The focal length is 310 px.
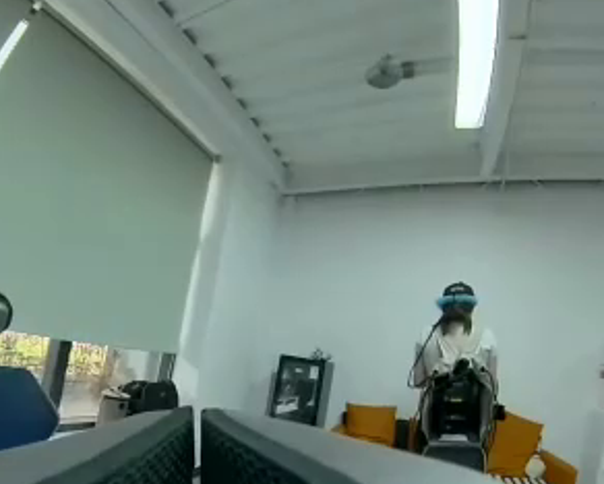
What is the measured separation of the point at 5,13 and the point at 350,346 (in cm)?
386.3

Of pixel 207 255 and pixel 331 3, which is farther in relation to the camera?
pixel 207 255

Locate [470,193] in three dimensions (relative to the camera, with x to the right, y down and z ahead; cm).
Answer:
(184.4, -52.0, 343.2)

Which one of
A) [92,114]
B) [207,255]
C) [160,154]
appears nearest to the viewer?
[92,114]

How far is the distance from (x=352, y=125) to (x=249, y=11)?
148.8 centimetres

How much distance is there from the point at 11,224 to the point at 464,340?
8.701 ft

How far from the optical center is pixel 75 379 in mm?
1556

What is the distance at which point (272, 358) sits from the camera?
3.392m

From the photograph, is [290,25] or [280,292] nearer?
[290,25]

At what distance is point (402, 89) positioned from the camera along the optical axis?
2576 mm

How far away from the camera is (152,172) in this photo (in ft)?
7.037

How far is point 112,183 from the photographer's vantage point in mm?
1786

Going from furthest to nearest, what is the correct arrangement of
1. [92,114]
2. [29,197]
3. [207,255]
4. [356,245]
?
[356,245] > [207,255] > [92,114] > [29,197]

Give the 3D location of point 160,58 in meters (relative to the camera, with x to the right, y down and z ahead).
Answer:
(-0.957, -1.382, 1.955)

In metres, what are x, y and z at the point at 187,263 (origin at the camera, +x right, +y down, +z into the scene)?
(-0.970, 0.187, 2.543)

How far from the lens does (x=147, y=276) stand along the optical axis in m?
2.081

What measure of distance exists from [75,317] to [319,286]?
101.58 inches

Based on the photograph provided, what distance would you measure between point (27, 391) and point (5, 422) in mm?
189

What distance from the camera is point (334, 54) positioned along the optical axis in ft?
7.411

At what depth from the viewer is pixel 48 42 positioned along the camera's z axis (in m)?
1.274

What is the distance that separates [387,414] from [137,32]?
12.128ft

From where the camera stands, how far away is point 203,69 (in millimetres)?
2249

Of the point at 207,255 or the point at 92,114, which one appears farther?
the point at 207,255
